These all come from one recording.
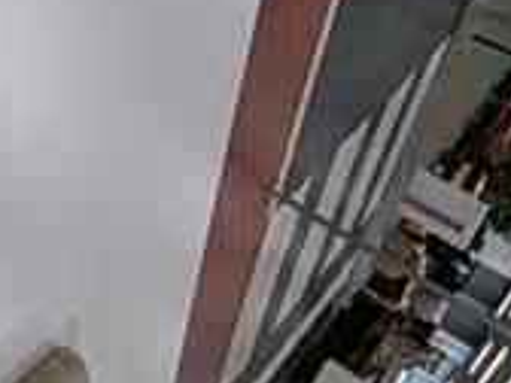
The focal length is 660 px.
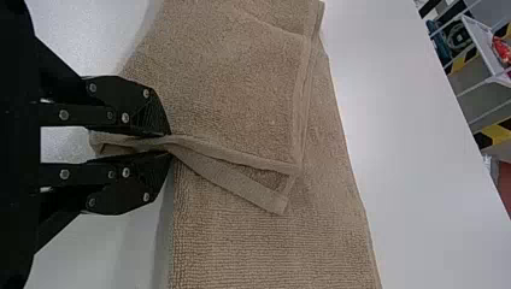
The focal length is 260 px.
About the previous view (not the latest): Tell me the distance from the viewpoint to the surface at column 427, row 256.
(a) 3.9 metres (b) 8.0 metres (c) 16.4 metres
b
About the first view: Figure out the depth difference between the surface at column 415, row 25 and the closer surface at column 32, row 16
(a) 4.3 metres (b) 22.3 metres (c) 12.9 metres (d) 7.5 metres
a
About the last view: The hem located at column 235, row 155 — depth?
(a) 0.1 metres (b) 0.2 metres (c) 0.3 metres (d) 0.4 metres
b
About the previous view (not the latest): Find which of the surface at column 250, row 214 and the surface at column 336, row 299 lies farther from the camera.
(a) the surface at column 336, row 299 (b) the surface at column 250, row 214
a
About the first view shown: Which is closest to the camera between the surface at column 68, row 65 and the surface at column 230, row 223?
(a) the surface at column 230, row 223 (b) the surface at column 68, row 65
b
